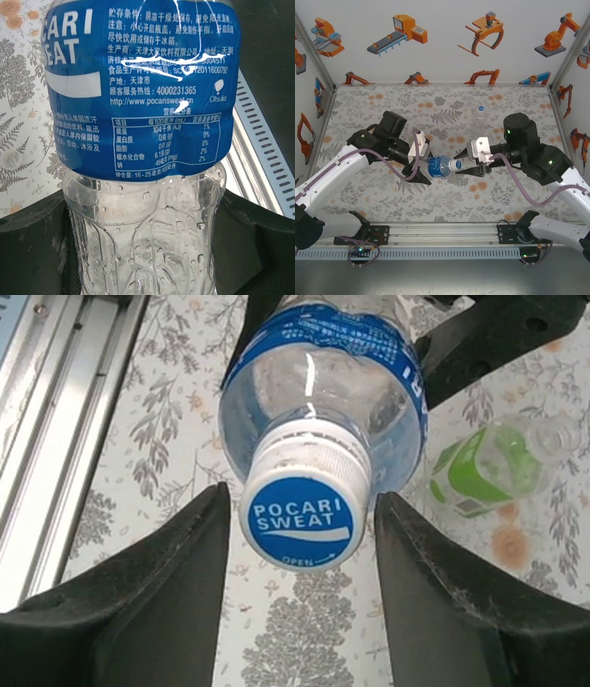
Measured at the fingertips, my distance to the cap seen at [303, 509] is 0.02 m.
